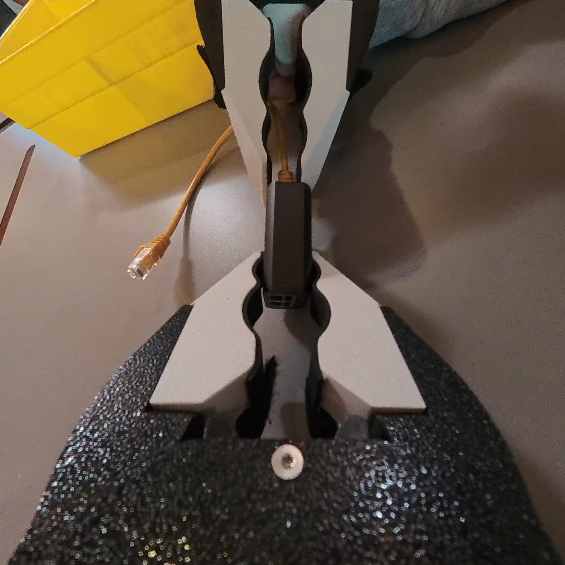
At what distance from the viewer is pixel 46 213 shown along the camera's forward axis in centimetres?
32.5

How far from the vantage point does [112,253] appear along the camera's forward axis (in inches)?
9.62

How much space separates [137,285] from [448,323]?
21.9 cm

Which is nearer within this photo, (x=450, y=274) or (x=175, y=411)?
(x=175, y=411)

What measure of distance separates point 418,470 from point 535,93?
8.65 inches

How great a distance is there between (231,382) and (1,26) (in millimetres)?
2309

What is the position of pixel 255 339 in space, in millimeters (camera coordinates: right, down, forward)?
(-8, 18, 81)

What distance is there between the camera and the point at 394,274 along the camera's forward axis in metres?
0.143

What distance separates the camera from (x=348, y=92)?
0.139 metres

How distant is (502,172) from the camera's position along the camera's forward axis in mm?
142

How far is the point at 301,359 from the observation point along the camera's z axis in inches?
5.67

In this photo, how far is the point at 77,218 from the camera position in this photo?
0.959ft

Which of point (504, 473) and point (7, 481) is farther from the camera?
point (7, 481)

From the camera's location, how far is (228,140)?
246mm

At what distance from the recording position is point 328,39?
0.439ft

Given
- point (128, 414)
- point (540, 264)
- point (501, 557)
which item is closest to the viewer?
point (501, 557)

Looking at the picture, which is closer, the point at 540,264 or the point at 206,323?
the point at 206,323

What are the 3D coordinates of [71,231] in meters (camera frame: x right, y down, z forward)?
(-0.229, -0.055, 0.285)

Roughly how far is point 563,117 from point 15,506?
408mm

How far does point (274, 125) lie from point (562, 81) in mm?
187

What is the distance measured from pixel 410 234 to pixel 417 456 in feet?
0.409

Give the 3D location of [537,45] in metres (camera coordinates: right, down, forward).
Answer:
(0.163, -0.152, 0.165)

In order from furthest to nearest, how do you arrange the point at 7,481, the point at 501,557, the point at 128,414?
the point at 7,481 > the point at 128,414 > the point at 501,557
